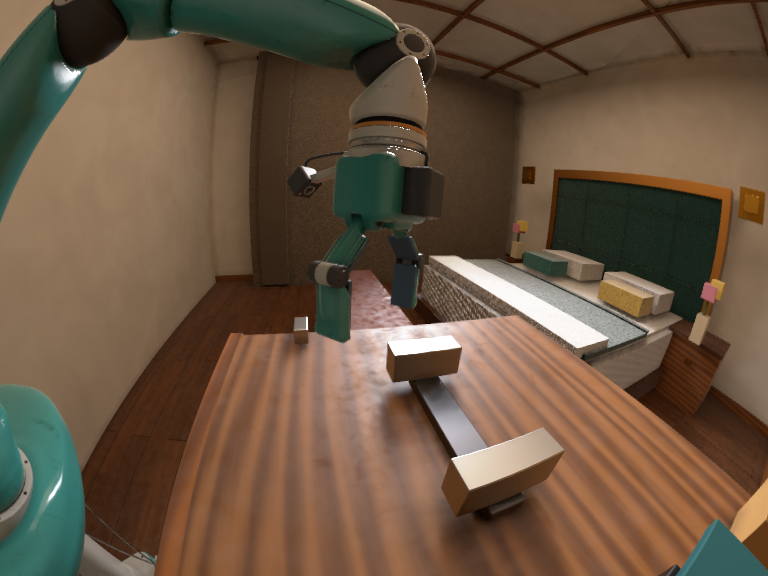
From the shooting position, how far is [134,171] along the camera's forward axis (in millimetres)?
1385

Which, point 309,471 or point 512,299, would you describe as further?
point 512,299

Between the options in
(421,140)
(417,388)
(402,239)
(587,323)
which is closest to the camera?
(421,140)

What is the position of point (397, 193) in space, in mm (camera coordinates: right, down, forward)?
(9, -66, 195)

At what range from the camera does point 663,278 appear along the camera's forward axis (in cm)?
169.0

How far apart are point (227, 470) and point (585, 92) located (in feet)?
13.60

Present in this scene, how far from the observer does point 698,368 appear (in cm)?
109.0

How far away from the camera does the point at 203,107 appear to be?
7.925 ft

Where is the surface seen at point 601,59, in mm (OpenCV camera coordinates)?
(2343, -2461, 1776)

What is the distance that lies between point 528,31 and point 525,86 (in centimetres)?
158.5

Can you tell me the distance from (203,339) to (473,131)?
3.92 m

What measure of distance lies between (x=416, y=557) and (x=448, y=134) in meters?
3.92

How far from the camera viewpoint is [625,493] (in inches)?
7.79

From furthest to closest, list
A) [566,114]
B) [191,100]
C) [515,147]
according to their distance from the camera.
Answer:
[515,147] > [566,114] > [191,100]

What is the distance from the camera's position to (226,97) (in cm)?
272.1

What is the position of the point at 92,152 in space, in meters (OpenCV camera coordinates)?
(-1.628, -0.757, 0.892)

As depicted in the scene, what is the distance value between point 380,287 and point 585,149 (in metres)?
2.93

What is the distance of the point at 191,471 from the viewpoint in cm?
23.5

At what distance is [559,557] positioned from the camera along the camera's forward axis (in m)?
0.15

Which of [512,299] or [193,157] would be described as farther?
[193,157]

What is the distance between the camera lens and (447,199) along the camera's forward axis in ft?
11.79

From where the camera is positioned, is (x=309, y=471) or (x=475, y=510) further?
(x=309, y=471)

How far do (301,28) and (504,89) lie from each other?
447.1 centimetres
